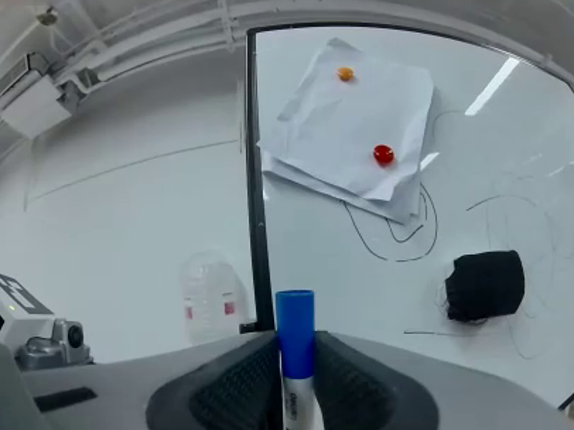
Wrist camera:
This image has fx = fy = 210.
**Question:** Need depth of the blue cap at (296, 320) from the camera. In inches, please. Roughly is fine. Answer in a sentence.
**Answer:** The distance from the camera to the blue cap at (296, 320) is 4in.

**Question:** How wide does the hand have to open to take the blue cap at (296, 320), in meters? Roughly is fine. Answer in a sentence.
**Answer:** The blue cap at (296, 320) is approximately 0.02m in width.

